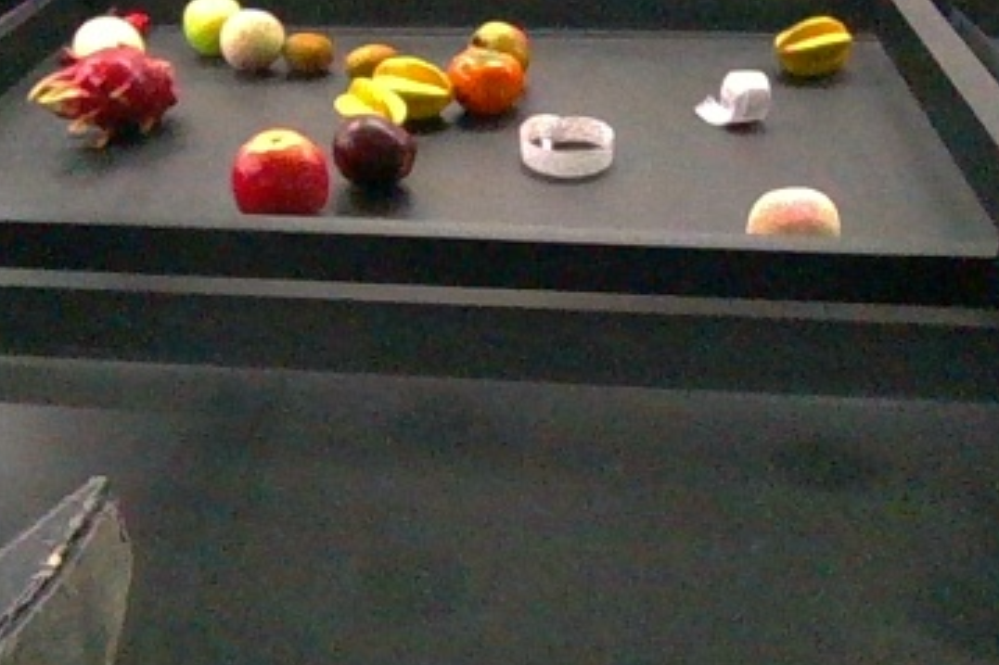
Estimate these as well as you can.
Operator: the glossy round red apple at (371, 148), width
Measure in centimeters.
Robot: Approximately 7.9 cm
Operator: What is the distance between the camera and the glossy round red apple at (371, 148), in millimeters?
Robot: Approximately 1084 mm
